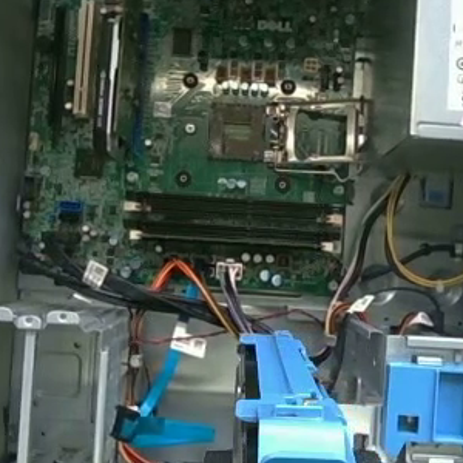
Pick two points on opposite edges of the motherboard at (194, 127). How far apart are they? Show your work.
True span ≈ 24.8 cm
Edge pixels: (31, 113), (361, 142)
Span in pixels = √((361 - 31)² + (142 - 113)²) = 331 px
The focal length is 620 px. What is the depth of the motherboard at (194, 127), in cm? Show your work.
Distance from the camera = focal length × true span / span in pixels = 620 × 24.8 / 331 = 46.5 cm
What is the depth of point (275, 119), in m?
0.46
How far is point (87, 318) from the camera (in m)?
0.35
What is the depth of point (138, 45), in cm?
43.1
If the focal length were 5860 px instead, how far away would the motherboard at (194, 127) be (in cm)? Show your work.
Distance from the camera = focal length × true span / span in pixels = 5860 × 24.8 / 331 = 439.1 cm
